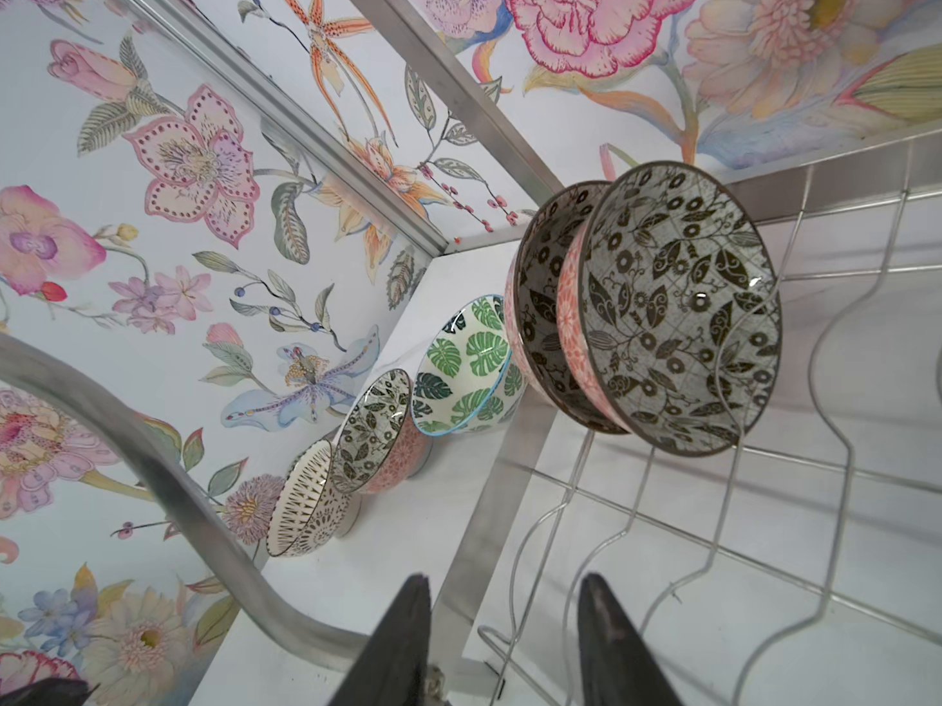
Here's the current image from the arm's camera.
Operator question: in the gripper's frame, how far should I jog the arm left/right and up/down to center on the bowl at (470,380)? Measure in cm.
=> You'd move 3.2 cm left and 11.4 cm down.
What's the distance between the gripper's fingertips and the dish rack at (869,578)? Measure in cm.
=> approx 15.9 cm
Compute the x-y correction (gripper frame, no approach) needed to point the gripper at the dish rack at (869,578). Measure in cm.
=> Shift 14.0 cm right and 5.7 cm down.
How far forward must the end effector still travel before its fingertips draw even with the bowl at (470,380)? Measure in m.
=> 0.293 m from the fingertips.
